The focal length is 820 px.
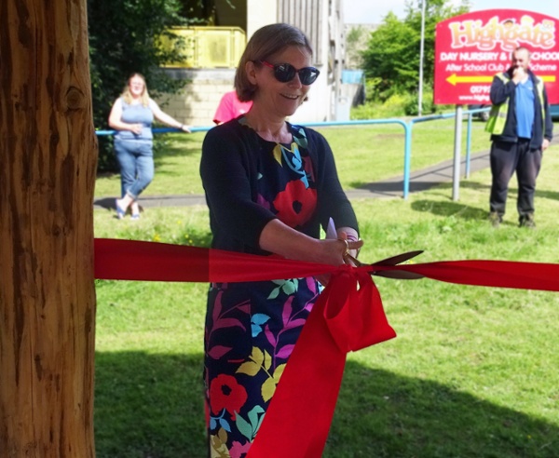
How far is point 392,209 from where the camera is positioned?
33.4ft

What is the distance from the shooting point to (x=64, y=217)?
2.12 metres

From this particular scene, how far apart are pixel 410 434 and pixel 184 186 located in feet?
31.7

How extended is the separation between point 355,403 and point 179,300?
2.31 m

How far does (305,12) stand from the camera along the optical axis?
26.8m

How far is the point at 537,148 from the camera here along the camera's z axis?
886 centimetres

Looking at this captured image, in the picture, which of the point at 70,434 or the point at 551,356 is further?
the point at 551,356

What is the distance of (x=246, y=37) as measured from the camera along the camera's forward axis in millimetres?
26453

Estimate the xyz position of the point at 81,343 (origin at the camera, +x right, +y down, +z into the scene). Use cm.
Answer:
(-54, 31, 222)

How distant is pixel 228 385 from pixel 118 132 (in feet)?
25.6

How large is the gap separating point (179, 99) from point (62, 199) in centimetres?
2380

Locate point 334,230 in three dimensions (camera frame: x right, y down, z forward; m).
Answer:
(0.16, 0.00, 2.38)

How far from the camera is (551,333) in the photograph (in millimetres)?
5562

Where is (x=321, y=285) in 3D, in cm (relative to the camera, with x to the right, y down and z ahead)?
(13, 18, 256)

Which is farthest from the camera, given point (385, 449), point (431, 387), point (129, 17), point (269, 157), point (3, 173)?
point (129, 17)

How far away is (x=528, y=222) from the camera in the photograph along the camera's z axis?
890 cm

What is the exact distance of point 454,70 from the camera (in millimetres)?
10617

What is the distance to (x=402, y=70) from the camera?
4984 centimetres

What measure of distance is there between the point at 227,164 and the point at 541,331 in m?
3.86

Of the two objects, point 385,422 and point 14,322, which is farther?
point 385,422

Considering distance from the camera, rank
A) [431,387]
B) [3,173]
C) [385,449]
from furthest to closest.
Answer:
[431,387] → [385,449] → [3,173]

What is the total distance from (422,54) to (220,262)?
43.2 meters

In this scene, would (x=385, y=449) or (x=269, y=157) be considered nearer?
(x=269, y=157)
